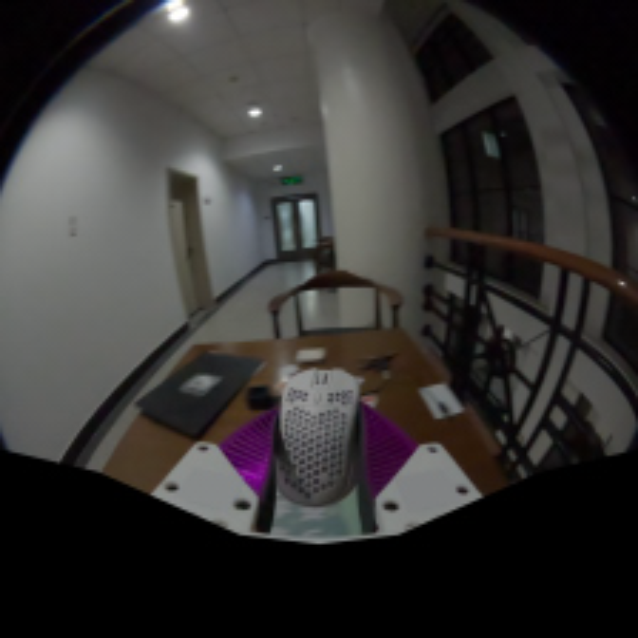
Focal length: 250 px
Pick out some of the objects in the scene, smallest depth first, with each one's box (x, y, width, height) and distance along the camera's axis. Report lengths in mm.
1. white card: [419, 385, 45, 34]; 448 mm
2. small black box: [248, 387, 28, 23]; 476 mm
3. black laptop: [137, 353, 128, 86]; 533 mm
4. white card: [179, 376, 43, 20]; 545 mm
5. small white box: [296, 347, 29, 18]; 653 mm
6. wooden chair: [268, 271, 136, 68]; 1454 mm

